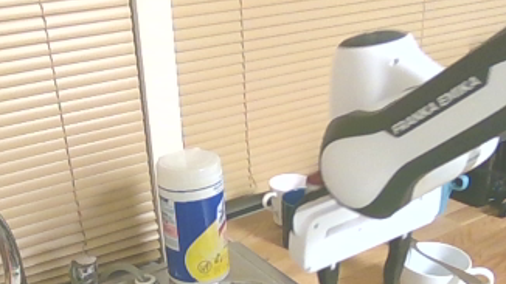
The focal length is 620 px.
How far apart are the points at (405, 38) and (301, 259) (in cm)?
26.4
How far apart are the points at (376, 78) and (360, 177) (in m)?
0.13
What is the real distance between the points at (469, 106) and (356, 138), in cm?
10.6
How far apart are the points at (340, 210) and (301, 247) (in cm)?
6.1
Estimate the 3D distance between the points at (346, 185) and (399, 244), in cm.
26.1
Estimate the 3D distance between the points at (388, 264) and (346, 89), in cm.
27.9
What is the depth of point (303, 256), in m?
0.70
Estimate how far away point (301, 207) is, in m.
0.69
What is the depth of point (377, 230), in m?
0.73
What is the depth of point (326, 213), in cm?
68.9
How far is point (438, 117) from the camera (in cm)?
46.8
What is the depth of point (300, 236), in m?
0.70
